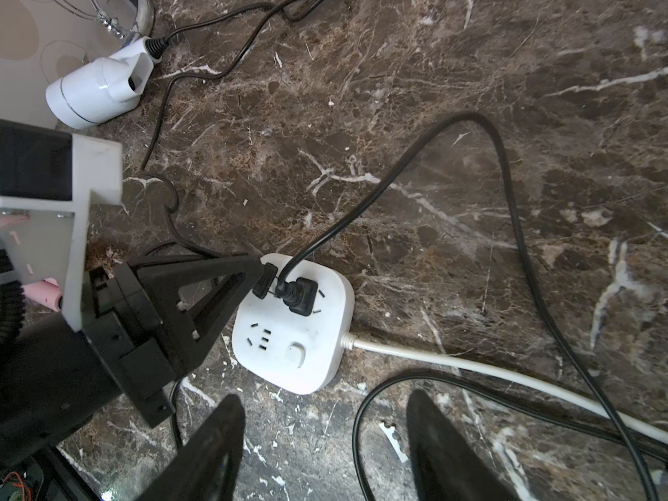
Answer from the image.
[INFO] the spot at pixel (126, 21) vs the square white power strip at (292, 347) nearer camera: The square white power strip at (292, 347).
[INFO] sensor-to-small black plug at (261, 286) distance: 22.0 cm.
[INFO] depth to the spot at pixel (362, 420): 22.6 cm.
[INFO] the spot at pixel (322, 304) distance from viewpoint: 22.5 cm.
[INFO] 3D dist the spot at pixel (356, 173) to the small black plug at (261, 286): 13.5 cm.
